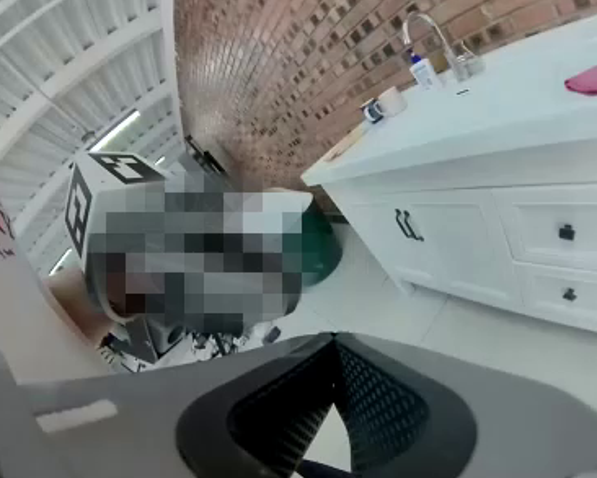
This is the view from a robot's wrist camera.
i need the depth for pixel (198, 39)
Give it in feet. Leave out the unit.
6.4
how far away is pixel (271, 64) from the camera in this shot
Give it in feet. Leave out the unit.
4.8
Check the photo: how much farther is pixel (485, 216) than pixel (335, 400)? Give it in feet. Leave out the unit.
1.2
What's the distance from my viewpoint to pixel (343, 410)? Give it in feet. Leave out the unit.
0.3
